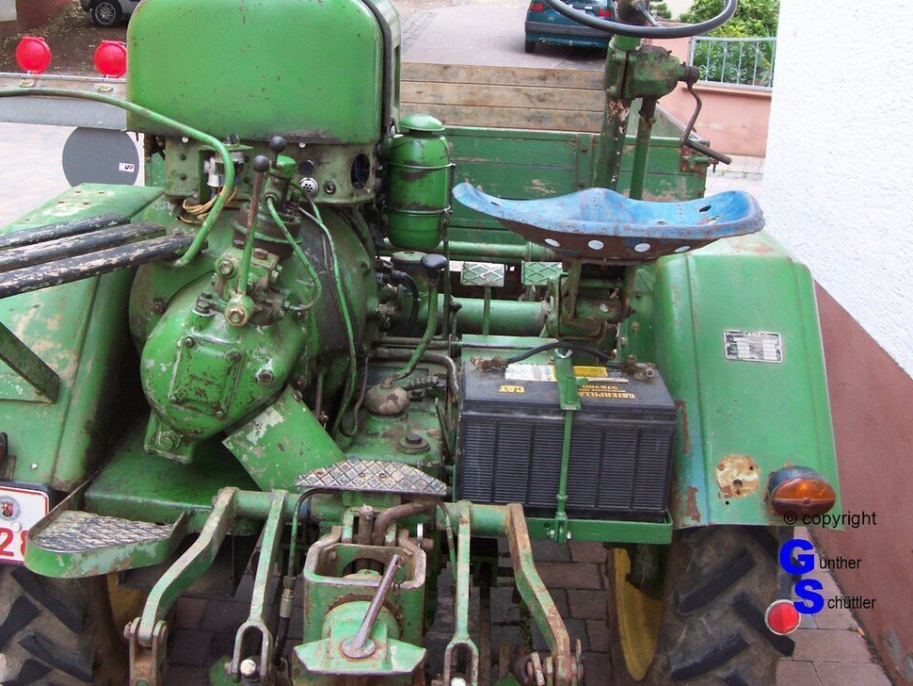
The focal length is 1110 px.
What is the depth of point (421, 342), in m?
2.005
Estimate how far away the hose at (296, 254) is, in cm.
202.0
